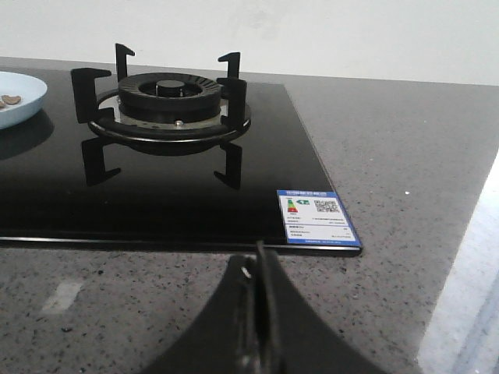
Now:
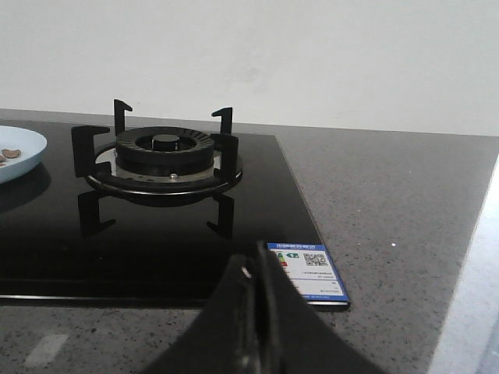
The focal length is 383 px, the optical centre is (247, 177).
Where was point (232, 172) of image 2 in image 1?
[240, 119]
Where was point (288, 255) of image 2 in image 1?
[299, 201]
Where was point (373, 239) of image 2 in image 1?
[385, 187]
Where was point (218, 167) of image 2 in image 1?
[225, 114]
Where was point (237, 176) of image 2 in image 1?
[245, 124]
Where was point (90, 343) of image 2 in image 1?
[96, 284]
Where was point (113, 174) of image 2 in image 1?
[117, 120]
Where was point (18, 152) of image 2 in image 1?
[18, 98]
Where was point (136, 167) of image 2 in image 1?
[140, 114]
